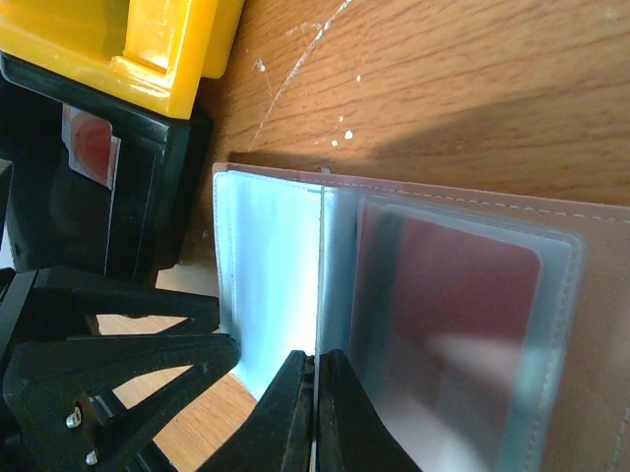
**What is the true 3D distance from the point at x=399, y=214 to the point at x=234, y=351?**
10.3 cm

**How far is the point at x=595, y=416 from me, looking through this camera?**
7.2 cm

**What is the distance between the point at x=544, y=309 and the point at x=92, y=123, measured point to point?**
26.6 cm

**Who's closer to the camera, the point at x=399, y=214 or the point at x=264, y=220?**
the point at x=399, y=214

